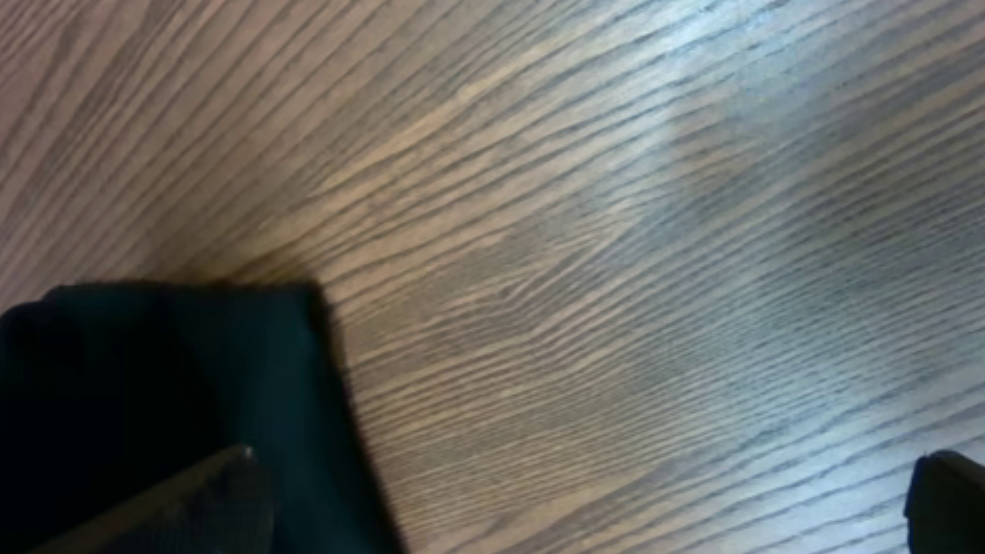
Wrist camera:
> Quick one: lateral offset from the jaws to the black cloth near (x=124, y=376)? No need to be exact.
9 inches left
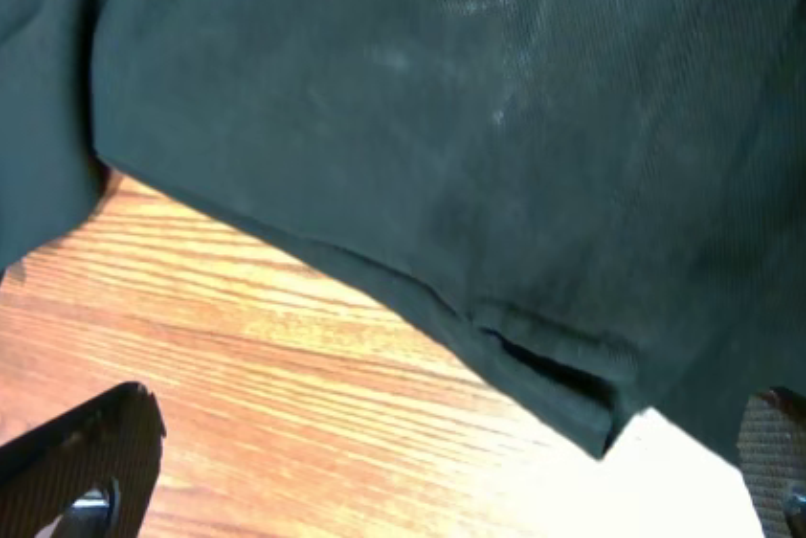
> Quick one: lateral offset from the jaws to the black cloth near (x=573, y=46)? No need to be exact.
1 inch right
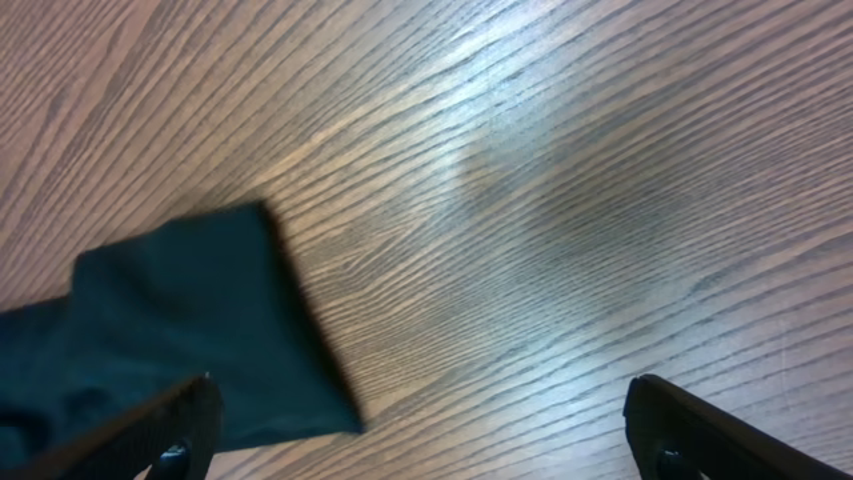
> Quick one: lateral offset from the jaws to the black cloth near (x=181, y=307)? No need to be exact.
7 inches left
